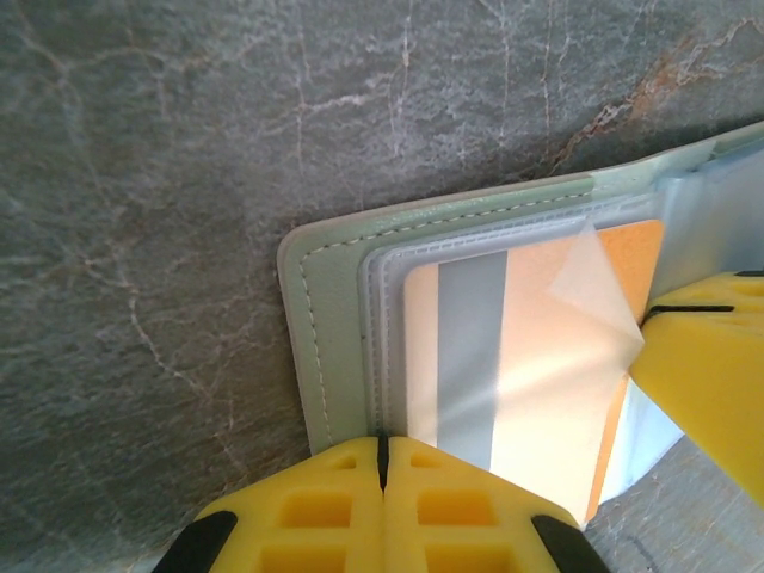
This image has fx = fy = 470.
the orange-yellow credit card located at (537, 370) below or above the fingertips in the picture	above
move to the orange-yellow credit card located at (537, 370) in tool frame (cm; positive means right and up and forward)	3.2, 1.4, 1.1
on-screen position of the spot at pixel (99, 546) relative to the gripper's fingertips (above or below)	below
